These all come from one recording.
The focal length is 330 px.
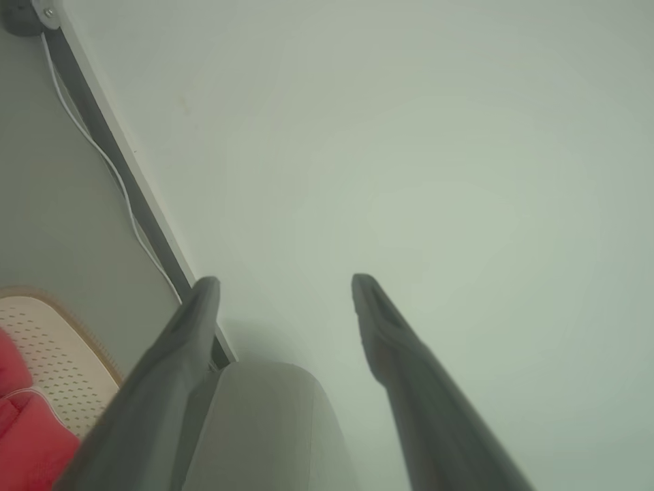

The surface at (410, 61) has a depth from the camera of 555 millimeters.
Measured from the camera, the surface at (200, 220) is 727 millimeters away.
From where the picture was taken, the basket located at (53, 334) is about 358 millimeters away.
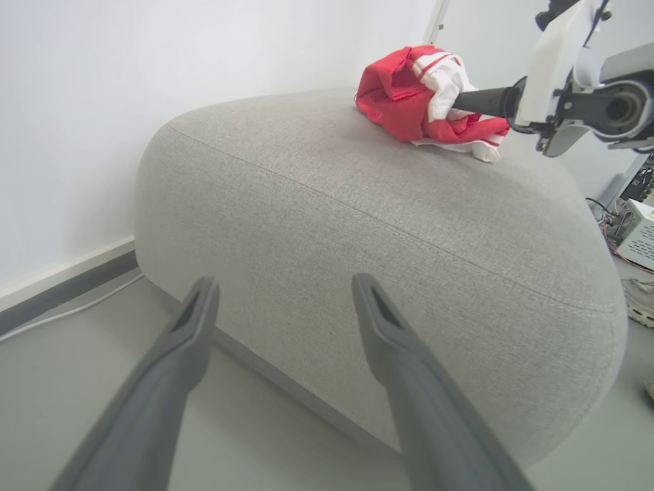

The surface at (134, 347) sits 487 millimeters from the camera.
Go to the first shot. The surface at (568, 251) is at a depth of 698 millimeters.
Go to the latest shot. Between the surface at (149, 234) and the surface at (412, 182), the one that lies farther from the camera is the surface at (149, 234).
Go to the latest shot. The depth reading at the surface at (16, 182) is 391 millimeters.
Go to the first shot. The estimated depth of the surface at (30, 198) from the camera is 477 millimeters.
